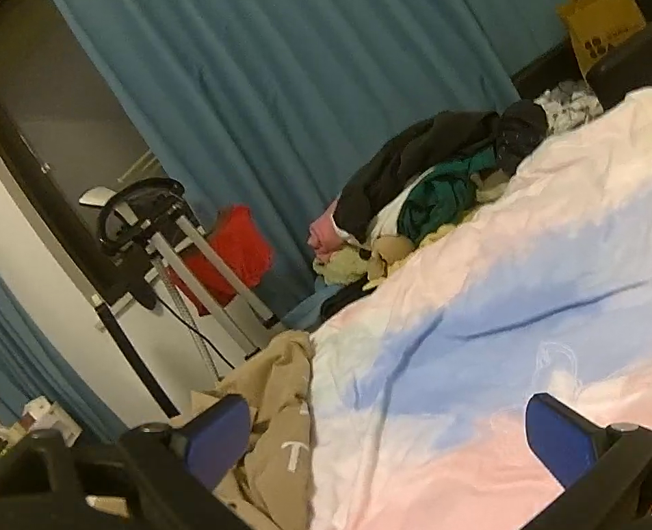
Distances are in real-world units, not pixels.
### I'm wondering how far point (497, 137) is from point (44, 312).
~1.84 m.

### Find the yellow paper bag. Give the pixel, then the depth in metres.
(600, 27), 1.27 m

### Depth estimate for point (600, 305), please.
~0.37 m.

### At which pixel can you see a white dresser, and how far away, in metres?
White dresser not found.

